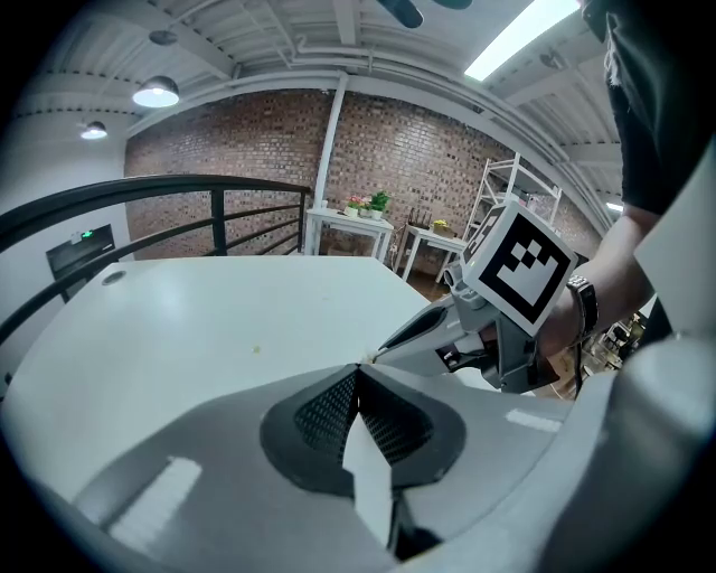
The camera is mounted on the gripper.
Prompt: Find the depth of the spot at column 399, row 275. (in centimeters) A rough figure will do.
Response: Approximately 242 cm.

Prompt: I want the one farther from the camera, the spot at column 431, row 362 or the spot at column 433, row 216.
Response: The spot at column 433, row 216 is the more distant one.

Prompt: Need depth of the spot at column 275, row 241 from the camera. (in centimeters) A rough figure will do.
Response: The spot at column 275, row 241 sits about 246 cm away.

